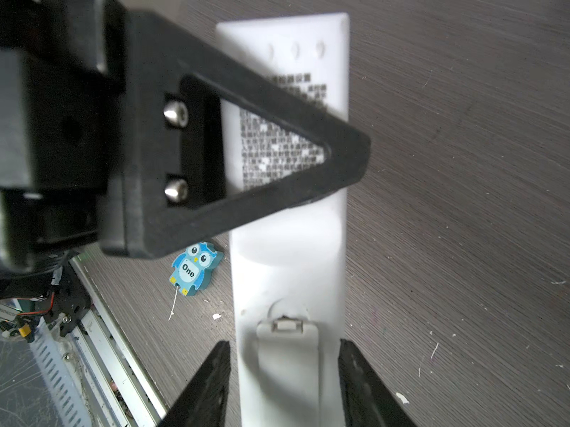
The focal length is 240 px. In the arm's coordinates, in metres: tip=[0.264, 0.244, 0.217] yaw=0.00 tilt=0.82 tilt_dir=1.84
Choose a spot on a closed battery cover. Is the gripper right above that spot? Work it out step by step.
Closed battery cover: at (287, 355)
Where the gripper would land: (283, 352)
Offset right in the picture ≈ 0.001 m
Offset up in the picture ≈ -0.002 m
Picture right, in the arm's axes = (cos(yaw), sin(yaw)) = (cos(0.00), sin(0.00)) = (1.000, 0.000)
Picture up, in the arm's axes = (-sin(yaw), cos(yaw)) = (0.000, 1.000)
Move = offset right · picture right + offset up · picture up = 0.001 · (1.000, 0.000) + (-0.002) · (0.000, 1.000) = (0.001, -0.002) m
Target = tip + move = (0.264, 0.244) + (0.001, -0.002) = (0.265, 0.242) m
Length of the move = √(0.001² + (-0.002)²) = 0.002 m
Lined up (within 0.02 m)? 0.002 < 0.02, so yes
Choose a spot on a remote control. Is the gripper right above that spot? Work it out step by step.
Remote control: at (293, 259)
Where the gripper would land: (283, 352)
Offset right in the picture ≈ 0.006 m
Offset up in the picture ≈ 0.032 m
Picture right, in the arm's axes = (cos(yaw), sin(yaw)) = (cos(0.00), sin(0.00)) = (1.000, 0.000)
Picture up, in the arm's axes = (-sin(yaw), cos(yaw)) = (0.000, 1.000)
Move = offset right · picture right + offset up · picture up = 0.006 · (1.000, 0.000) + 0.032 · (0.000, 1.000) = (0.006, 0.032) m
Target = tip + move = (0.264, 0.244) + (0.006, 0.032) = (0.270, 0.276) m
Length of the move = √(0.006² + 0.032²) = 0.033 m
Lined up (within 0.02 m)? 0.033 ≥ 0.02, so no
